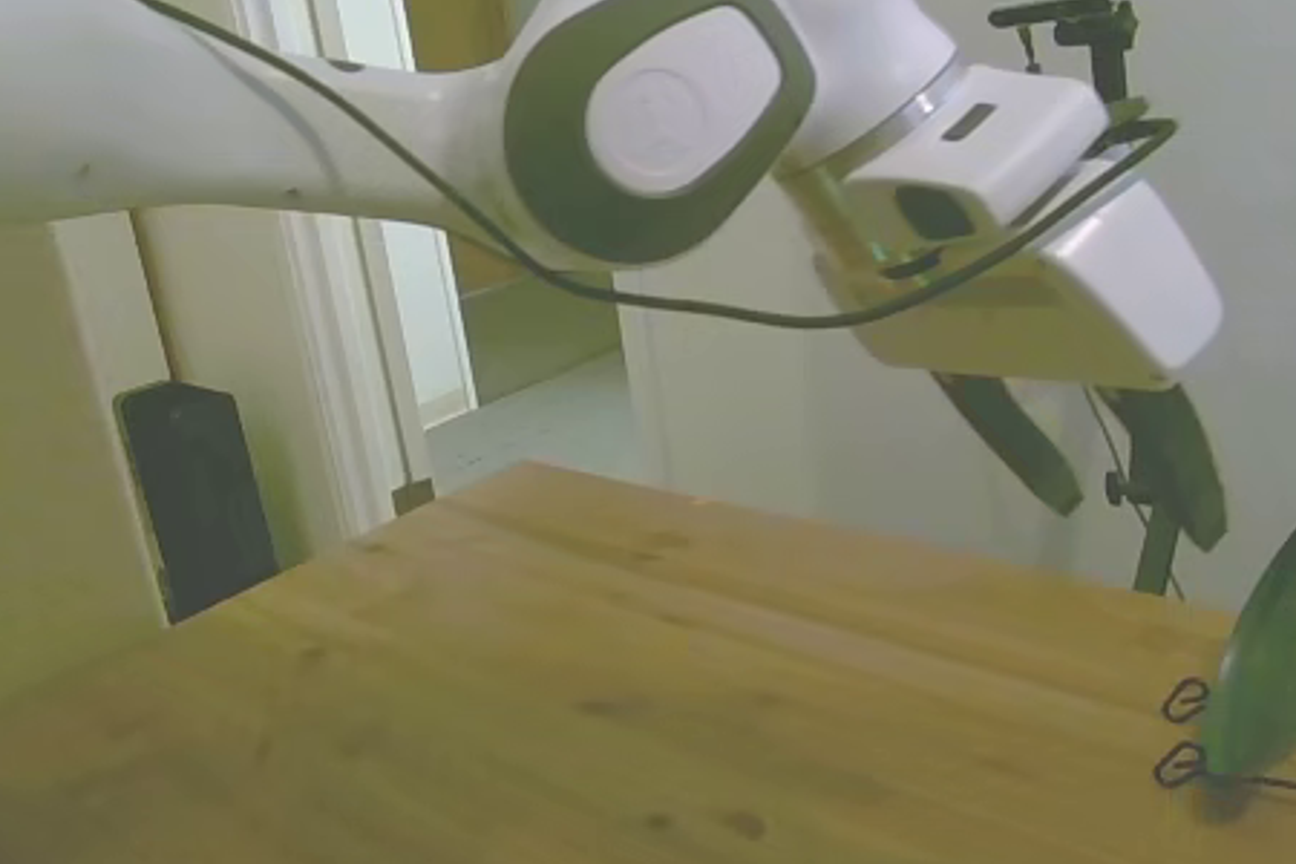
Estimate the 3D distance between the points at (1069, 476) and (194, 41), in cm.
42.1
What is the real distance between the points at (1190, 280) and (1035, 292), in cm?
5.2
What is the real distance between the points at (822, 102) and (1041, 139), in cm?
7.7
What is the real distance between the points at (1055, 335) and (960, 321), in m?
0.054
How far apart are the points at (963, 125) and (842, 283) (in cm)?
14.1
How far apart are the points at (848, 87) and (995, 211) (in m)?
0.073
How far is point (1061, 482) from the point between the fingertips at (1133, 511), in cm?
4.1
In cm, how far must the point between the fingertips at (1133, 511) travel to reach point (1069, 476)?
4.1
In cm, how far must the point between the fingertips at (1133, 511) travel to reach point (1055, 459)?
4.5
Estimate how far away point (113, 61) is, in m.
0.369
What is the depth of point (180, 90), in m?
0.410
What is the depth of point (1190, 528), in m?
0.455
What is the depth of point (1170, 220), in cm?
38.5
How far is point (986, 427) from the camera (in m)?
0.535
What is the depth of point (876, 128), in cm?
41.0
